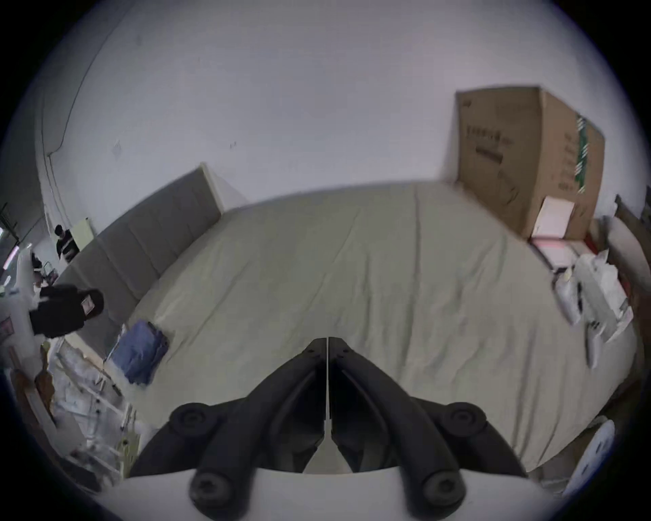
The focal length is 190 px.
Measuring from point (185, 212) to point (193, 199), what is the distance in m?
0.11

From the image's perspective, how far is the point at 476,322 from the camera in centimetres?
28.4

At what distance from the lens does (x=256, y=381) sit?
0.29 metres

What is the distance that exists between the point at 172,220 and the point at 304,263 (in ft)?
2.69

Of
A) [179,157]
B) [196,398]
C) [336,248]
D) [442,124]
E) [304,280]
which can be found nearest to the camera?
[196,398]

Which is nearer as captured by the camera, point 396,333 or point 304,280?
point 396,333

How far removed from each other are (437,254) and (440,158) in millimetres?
726

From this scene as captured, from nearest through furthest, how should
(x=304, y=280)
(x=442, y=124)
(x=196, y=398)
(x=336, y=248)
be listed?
(x=196, y=398) < (x=304, y=280) < (x=336, y=248) < (x=442, y=124)

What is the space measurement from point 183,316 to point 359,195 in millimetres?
850

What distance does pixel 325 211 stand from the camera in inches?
30.94

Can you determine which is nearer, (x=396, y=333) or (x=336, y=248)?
(x=396, y=333)

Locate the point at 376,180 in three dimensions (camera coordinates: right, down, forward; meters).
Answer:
(0.281, -0.438, 0.972)

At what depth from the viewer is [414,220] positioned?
23.38 inches

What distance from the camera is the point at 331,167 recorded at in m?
0.97

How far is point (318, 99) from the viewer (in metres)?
0.73

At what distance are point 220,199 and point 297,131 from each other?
2.329 feet

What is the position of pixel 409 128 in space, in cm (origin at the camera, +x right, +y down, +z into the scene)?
(42.0, -66.4, 75.7)

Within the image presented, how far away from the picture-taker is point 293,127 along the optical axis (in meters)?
0.84

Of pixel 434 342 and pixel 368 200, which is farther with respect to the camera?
pixel 368 200

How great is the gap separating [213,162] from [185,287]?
0.87 m

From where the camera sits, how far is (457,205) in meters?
0.64

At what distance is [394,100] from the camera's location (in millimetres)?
680

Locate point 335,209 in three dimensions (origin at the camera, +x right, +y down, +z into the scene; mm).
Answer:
(40, -214, 783)
